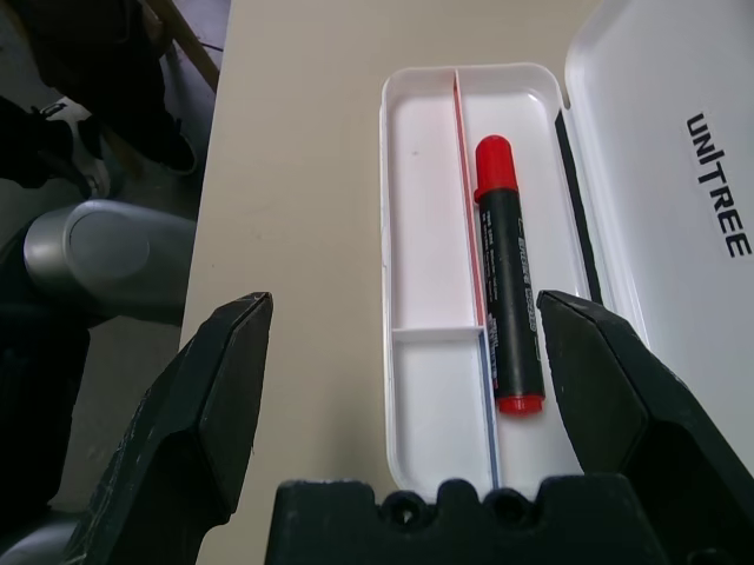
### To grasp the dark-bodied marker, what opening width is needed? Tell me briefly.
About 1.7 cm.

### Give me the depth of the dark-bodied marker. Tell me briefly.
The depth is 17.5 cm.

